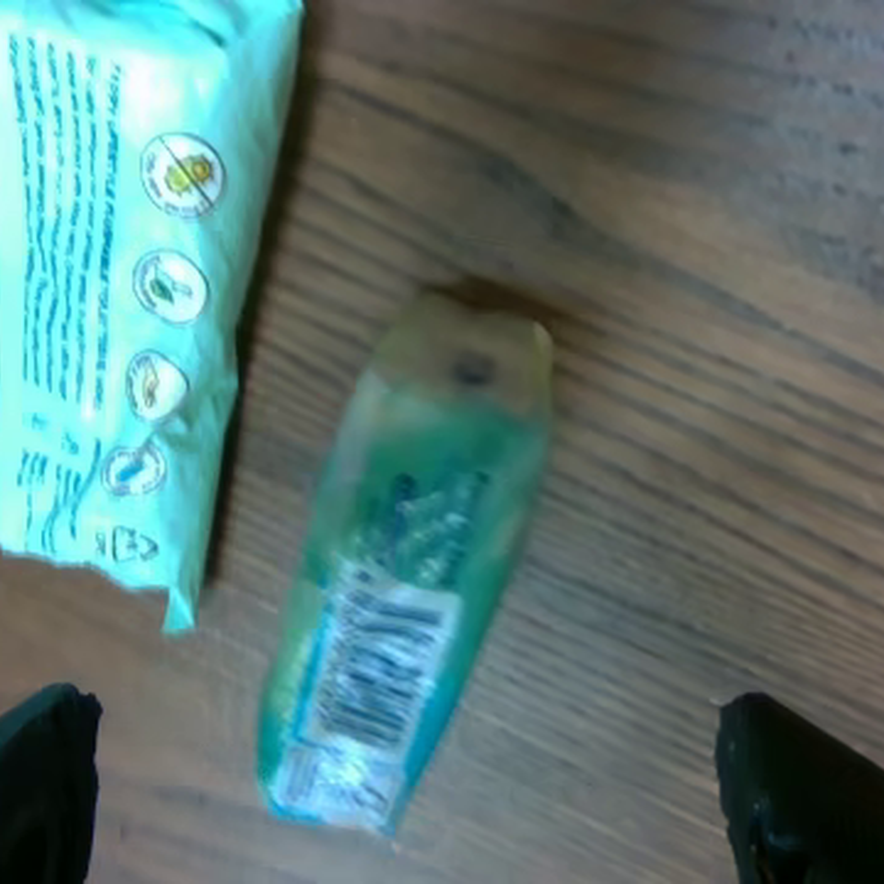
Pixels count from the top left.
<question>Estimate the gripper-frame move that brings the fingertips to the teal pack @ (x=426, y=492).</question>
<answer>left by 0.0 cm, then up by 2.3 cm, then forward by 1.7 cm</answer>
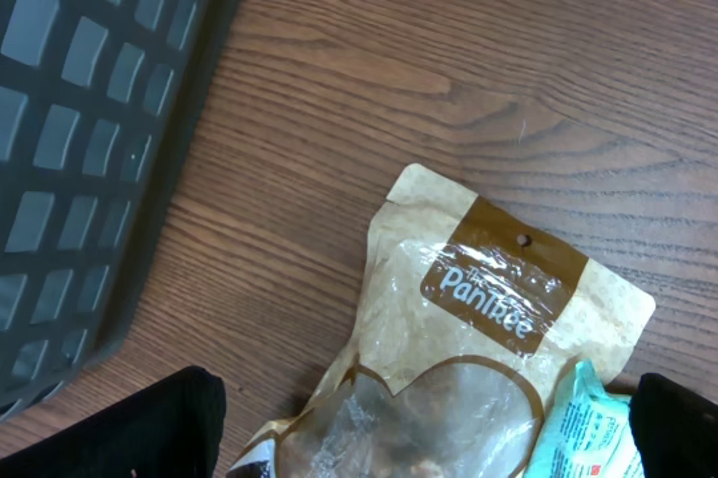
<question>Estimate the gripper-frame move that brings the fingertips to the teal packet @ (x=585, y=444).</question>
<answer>right by 7.8 cm, then down by 10.5 cm, then forward by 7.0 cm</answer>
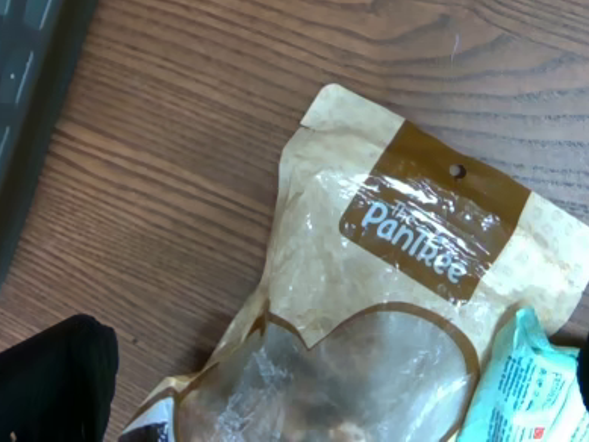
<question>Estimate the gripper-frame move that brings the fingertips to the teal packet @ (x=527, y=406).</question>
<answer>right by 7.8 cm, then down by 10.7 cm, then forward by 7.0 cm</answer>
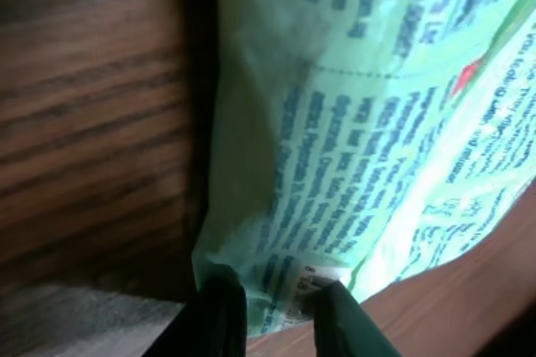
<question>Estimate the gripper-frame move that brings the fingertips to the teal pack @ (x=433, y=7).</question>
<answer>right by 2.0 cm, then up by 6.3 cm, then back by 1.8 cm</answer>
